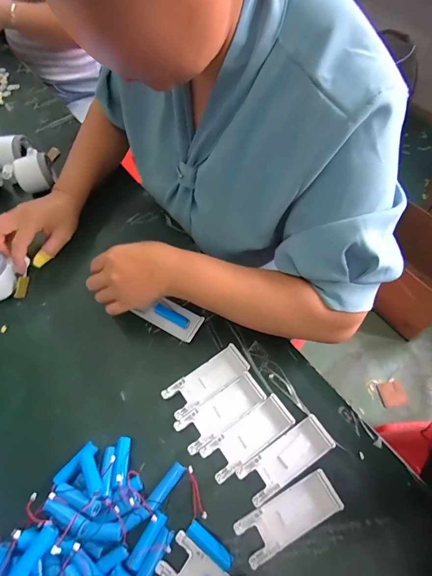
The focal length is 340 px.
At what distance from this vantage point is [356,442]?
371 mm

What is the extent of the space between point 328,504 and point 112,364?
290 mm

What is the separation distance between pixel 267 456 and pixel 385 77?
38.0cm

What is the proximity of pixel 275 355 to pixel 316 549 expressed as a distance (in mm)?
197

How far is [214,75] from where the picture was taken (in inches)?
13.48

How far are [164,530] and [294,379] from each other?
21.0 centimetres

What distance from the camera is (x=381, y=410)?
112.6 cm

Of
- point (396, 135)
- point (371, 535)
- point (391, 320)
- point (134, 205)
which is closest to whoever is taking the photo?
point (396, 135)

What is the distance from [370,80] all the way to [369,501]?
396 mm

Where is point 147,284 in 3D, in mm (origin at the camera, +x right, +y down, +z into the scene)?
(-78, -4, 382)

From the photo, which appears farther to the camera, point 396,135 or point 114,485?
point 114,485

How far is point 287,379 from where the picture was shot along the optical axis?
0.410 meters

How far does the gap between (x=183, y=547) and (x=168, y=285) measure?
0.261 m

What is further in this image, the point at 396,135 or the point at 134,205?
the point at 134,205

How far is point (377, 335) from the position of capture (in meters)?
1.286

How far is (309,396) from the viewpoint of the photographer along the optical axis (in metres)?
0.399

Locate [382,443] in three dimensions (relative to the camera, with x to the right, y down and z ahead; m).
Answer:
(0.182, 0.170, 0.369)

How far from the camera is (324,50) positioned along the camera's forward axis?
11.48 inches

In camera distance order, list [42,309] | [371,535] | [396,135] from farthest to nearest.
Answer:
[42,309] > [371,535] > [396,135]

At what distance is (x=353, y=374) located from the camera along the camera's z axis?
1.203 meters

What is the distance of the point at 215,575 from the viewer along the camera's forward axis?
12.48 inches

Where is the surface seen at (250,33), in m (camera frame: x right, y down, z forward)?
(0.031, -0.228, 0.301)

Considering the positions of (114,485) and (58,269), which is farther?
(58,269)
